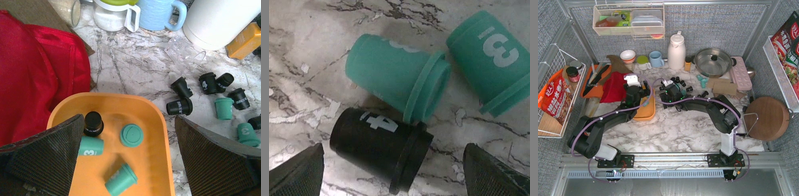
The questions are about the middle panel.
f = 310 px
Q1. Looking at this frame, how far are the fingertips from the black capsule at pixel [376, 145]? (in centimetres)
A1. 1.1 centimetres

